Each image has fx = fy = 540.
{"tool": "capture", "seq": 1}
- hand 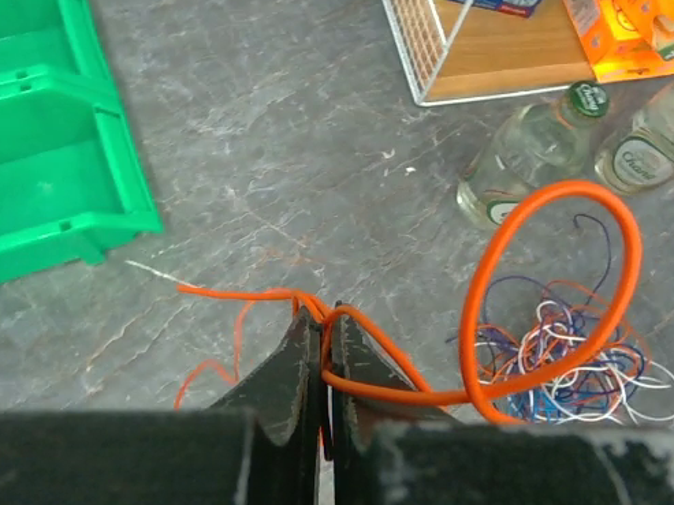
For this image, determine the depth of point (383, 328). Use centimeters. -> 44 cm
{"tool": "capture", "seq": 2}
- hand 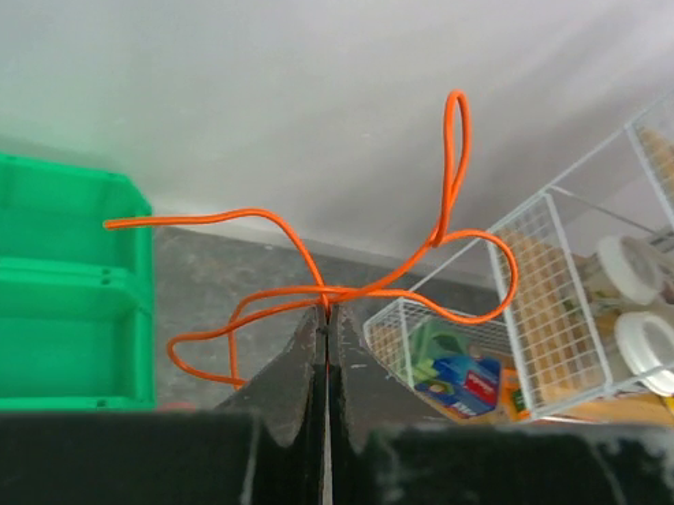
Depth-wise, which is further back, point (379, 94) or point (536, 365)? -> point (379, 94)
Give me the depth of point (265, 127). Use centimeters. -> 57 cm
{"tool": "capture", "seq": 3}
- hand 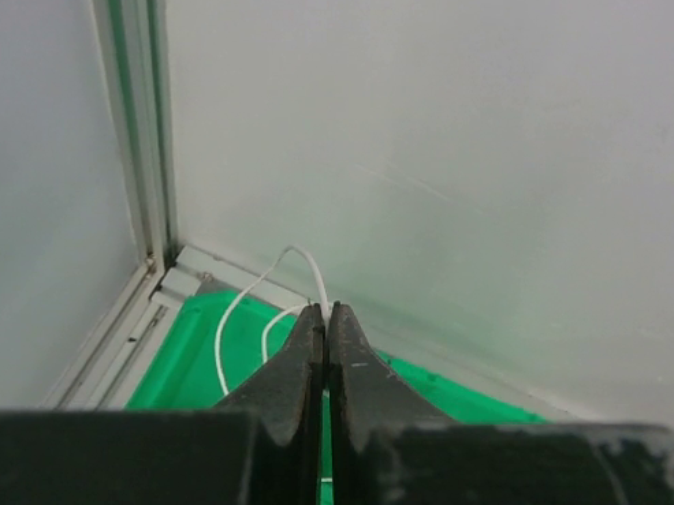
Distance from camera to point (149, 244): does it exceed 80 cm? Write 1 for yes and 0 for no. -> 0
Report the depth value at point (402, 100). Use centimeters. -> 32 cm
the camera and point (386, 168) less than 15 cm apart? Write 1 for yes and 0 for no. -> 0
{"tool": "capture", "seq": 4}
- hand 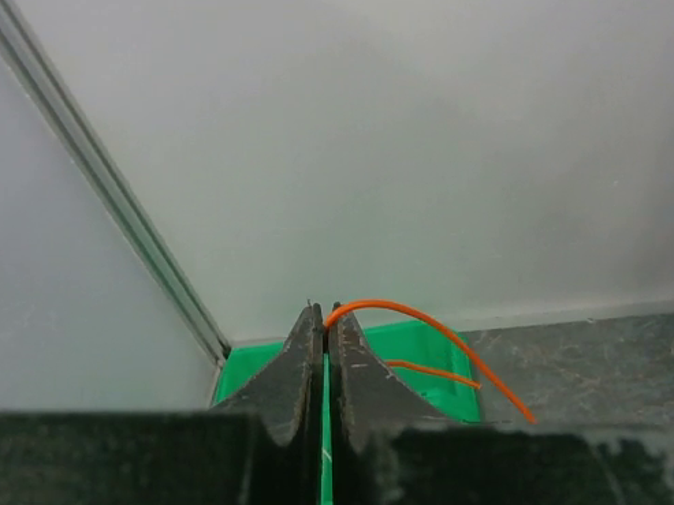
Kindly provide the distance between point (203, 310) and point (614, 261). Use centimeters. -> 60 cm
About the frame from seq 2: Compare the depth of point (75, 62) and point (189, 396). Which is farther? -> point (189, 396)
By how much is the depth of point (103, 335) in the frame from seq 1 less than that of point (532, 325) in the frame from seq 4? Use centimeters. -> 34 cm
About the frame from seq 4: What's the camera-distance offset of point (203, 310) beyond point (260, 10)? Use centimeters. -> 31 cm
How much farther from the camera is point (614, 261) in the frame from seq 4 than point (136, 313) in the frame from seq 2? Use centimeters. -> 17 cm
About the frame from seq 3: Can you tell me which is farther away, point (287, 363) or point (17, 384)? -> point (17, 384)
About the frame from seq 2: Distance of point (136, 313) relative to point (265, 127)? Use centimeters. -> 23 cm
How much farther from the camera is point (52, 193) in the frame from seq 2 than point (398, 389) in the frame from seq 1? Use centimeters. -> 45 cm
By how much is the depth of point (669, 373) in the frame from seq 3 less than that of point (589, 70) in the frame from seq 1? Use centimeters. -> 10 cm
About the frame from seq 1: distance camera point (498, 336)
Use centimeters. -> 45 cm
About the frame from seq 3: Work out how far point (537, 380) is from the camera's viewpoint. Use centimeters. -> 52 cm
